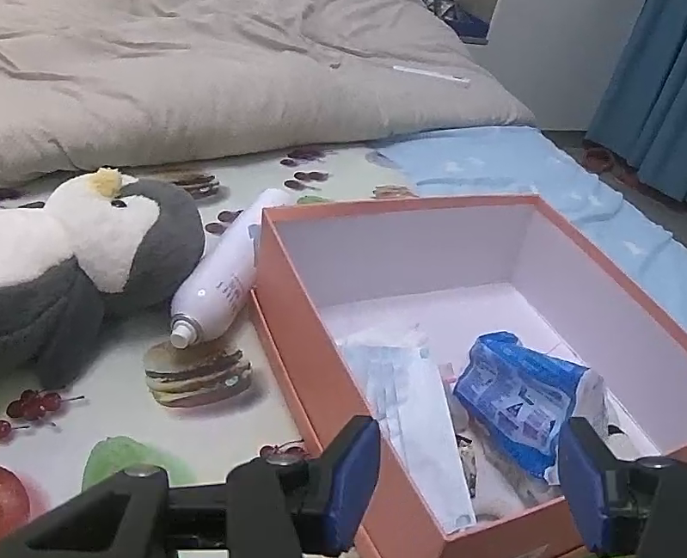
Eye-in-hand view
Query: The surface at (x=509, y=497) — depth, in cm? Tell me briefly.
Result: Somewhere near 48.7 centimeters.
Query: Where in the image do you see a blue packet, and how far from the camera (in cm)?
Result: (x=516, y=401), 48.5 centimeters
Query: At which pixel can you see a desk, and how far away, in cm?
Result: I'd need a view that shows the desk, and this one doesn't.
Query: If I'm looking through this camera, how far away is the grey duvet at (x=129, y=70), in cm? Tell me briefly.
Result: It's roughly 83.5 centimeters from the lens.
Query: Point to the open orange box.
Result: (x=645, y=336)
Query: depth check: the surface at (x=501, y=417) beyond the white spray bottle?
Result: No.
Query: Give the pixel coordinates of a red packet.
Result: I'd need a view that shows the red packet, and this one doesn't.
